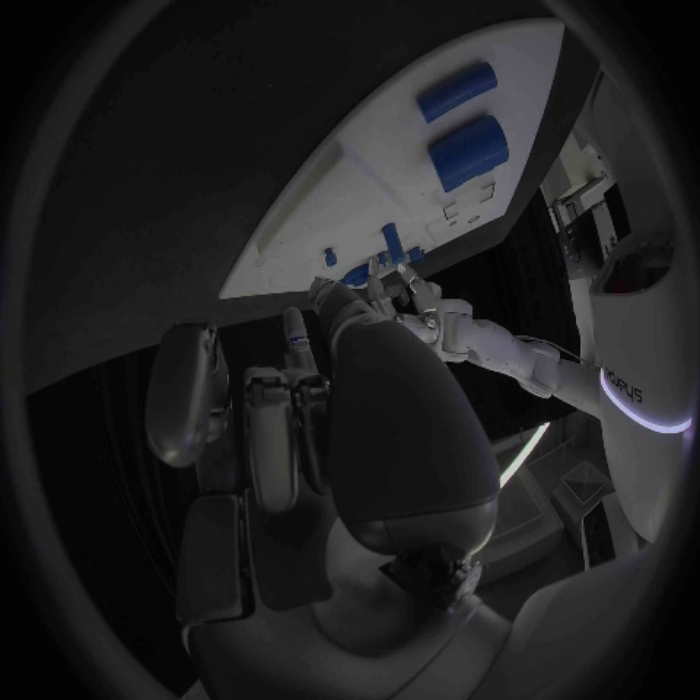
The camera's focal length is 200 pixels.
Depth ordering question: the spot at pixel (x=295, y=159) in front of the spot at pixel (x=498, y=270) relative to the camera?
Yes

Guess how far the spot at pixel (x=505, y=263) is from the lens. Measure in cm. A rough figure will do. Tell me briefly.
100 cm.

How far is the spot at pixel (x=314, y=215) from me, looking through this camera in cm? A rough figure will do. Tell me briefly.
Approximately 14 cm.

Compared with the spot at pixel (x=493, y=263), is the spot at pixel (x=228, y=228) closer to the camera?
Yes

How far is the spot at pixel (x=257, y=207) away from the spot at pixel (x=295, y=159) in cm? A rough figure will do. Tell me briefly.
Around 4 cm.

distance camera the spot at pixel (x=257, y=207)
Measure in cm. A rough figure will do. Tell me briefly.
13 cm.

